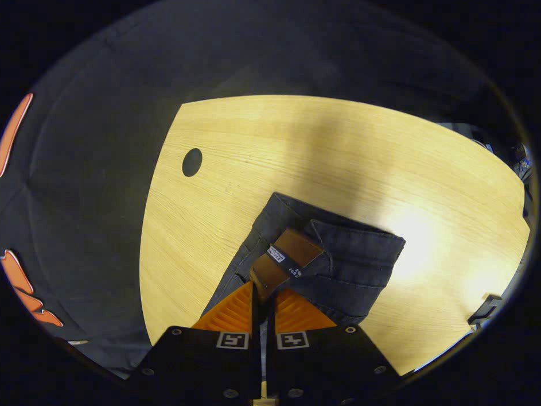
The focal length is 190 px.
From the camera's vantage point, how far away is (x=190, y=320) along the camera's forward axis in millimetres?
278

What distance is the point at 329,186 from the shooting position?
7.74 inches

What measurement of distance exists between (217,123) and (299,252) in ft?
0.927

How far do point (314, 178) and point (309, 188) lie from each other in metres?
0.015

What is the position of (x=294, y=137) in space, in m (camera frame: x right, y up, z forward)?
(0.032, 0.095, 0.222)

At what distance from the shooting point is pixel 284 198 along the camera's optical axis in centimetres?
21.1

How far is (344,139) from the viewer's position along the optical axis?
7.60 inches

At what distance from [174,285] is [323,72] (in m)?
0.810

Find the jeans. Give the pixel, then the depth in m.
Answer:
[350,265], 0.163 m

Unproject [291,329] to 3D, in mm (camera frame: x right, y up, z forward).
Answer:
(12, -74, 74)

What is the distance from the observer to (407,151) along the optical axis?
15.9 centimetres

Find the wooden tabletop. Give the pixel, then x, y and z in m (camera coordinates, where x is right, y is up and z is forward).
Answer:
(292,150), at (0.029, 0.075, 0.220)

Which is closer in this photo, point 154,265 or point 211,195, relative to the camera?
point 211,195

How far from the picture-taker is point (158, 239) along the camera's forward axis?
33.8cm

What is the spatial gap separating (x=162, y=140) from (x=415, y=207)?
1.615ft

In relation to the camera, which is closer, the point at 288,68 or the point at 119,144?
the point at 119,144

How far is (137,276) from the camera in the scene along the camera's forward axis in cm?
39.2

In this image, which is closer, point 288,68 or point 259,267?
point 259,267

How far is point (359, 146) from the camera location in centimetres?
18.5

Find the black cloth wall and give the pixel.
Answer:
(80, 167)
